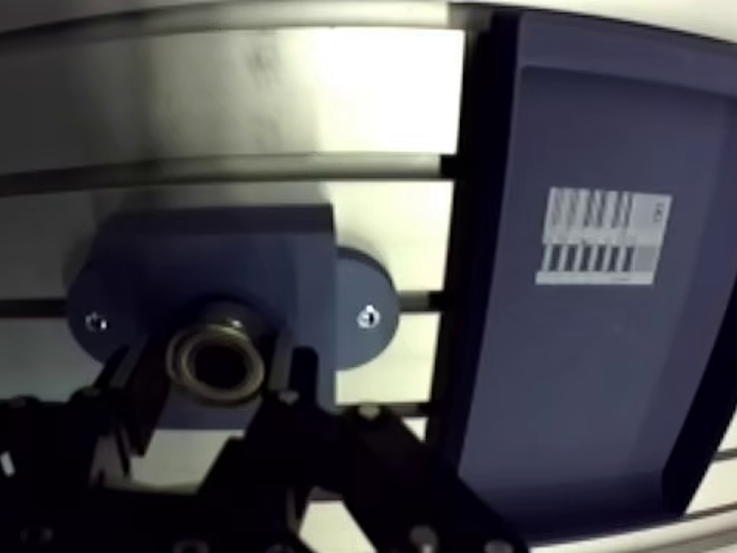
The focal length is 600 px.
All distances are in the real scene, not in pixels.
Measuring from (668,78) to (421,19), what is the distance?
0.079 metres

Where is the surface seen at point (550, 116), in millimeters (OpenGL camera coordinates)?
(59, 51, -180)

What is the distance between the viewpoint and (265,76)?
0.567 ft

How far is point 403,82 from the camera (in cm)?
17.7

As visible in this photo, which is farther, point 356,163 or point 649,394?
point 649,394

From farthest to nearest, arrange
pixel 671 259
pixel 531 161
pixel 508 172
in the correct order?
pixel 671 259
pixel 531 161
pixel 508 172

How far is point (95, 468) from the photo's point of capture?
10.1 cm

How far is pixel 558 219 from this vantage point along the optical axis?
7.72 inches

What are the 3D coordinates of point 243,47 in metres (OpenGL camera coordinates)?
(-0.037, 0.070, -0.168)

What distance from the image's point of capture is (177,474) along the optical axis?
242 mm

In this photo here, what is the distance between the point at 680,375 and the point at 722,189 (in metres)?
0.085

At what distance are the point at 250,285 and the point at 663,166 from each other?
5.80 inches

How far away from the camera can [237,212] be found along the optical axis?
0.603ft

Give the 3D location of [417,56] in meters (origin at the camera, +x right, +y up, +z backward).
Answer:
(0.016, 0.068, -0.174)

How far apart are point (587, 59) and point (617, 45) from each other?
0.010 m

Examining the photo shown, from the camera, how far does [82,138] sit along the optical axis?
17.5 cm

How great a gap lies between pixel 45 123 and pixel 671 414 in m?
0.281

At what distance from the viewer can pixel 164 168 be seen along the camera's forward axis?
0.188m

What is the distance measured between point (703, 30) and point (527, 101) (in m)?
0.077

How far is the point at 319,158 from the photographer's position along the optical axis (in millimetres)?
192

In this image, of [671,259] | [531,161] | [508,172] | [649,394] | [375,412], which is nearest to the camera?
[375,412]

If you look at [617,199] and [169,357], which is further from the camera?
[617,199]
